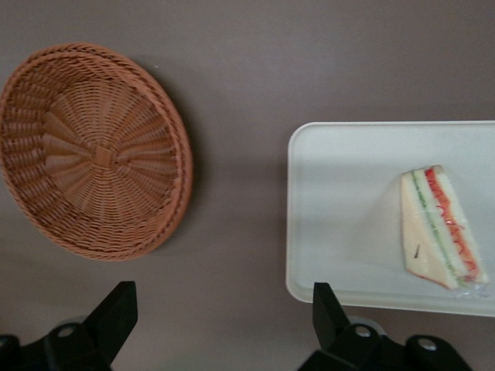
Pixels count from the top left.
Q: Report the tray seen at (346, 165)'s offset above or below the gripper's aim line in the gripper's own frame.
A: Moving 44 mm up aligns it.
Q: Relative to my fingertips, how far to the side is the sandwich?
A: Roughly 226 mm to the right for the sandwich.
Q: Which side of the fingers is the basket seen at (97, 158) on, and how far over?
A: Maybe 213 mm to the left.
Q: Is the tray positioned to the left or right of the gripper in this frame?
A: Right!
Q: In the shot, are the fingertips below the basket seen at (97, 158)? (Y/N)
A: Y.
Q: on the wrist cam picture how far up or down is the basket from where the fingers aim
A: That's 50 mm up, gripper frame.
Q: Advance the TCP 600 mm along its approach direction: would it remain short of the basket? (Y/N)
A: N.
